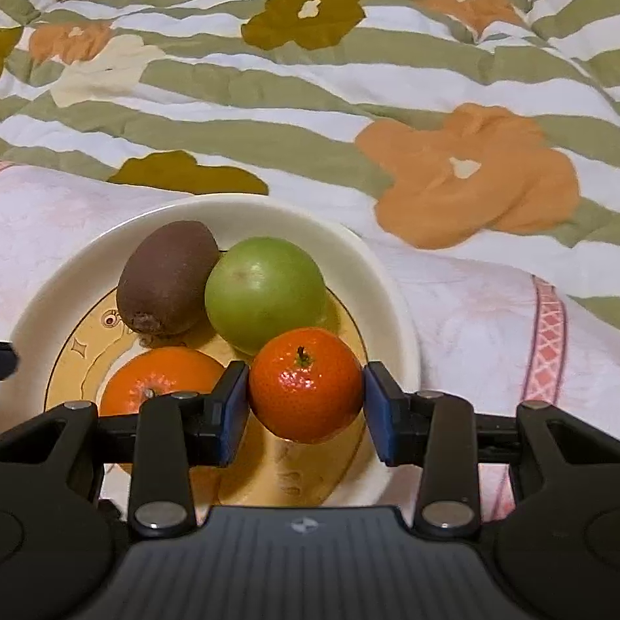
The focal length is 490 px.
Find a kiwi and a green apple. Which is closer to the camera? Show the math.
Kiwi: pixel (165, 272), depth ≈ 21.8 cm
Green apple: pixel (264, 290), depth ≈ 19.3 cm
Comparison: 19.3 < 21.8
Closer to the camera: green apple
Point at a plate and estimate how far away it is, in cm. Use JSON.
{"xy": [71, 340], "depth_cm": 23.9}
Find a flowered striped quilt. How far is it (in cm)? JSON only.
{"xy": [544, 131], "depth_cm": 54.7}
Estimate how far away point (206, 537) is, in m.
0.053
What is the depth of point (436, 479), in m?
0.067
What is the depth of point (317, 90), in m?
0.684
